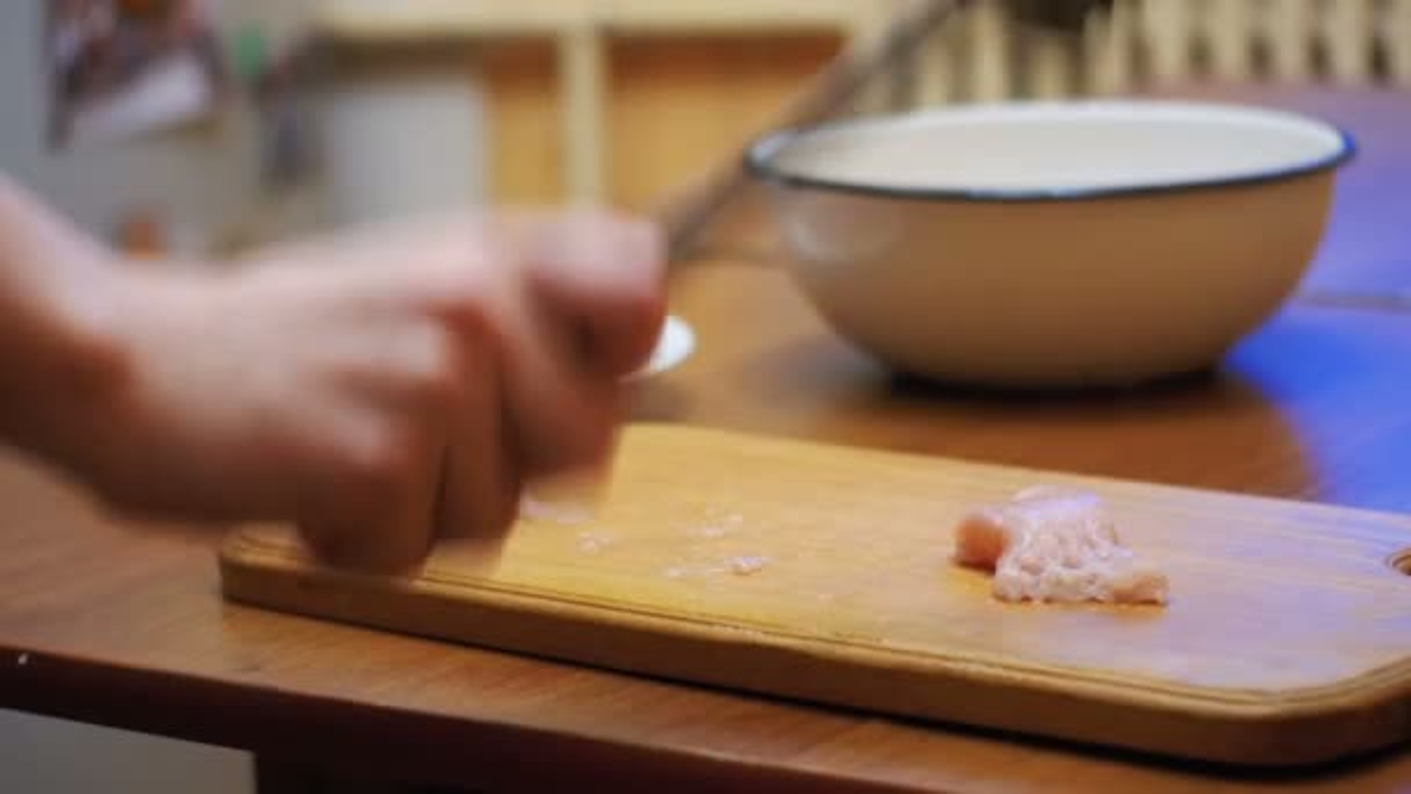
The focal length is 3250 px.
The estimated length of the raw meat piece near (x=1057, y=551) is 70 mm.
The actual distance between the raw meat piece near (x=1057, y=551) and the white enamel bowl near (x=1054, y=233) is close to 244 mm.
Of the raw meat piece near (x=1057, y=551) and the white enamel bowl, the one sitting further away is the white enamel bowl.
